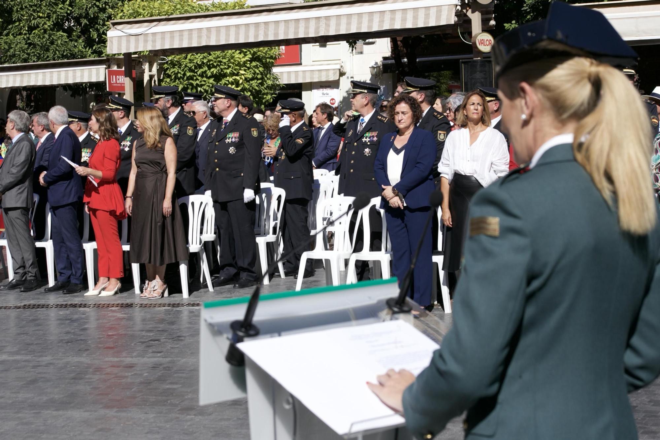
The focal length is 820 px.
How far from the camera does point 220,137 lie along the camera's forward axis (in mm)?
9891

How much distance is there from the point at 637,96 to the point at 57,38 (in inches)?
1065

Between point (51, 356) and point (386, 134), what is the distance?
3.76 meters

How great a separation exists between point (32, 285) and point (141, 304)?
2.16 meters

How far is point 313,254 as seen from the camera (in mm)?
8578

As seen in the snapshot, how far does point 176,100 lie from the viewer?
11258mm

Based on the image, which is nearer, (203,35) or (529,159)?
(529,159)

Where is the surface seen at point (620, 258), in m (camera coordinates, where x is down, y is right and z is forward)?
(0.08, 0.60, 1.69)

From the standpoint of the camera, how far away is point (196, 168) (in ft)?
36.4

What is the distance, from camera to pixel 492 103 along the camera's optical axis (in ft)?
27.3

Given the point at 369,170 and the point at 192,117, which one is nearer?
the point at 369,170

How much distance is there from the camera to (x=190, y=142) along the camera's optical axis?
10312 millimetres

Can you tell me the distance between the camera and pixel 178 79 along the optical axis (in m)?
24.5

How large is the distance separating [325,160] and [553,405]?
1099cm

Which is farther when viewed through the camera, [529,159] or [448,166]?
[448,166]

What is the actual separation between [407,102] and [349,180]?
1617 millimetres

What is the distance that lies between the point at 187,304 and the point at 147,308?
0.43 meters

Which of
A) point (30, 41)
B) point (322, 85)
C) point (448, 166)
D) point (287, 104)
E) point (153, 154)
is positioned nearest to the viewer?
point (448, 166)

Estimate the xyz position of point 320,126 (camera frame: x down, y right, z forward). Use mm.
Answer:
(-1502, -145, 13219)

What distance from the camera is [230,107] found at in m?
9.91

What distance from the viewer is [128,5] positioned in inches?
996

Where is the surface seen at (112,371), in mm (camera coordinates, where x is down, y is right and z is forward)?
(1145, -1644, 6219)

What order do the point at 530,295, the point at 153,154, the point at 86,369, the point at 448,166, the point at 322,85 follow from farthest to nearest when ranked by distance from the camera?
the point at 322,85, the point at 153,154, the point at 448,166, the point at 86,369, the point at 530,295
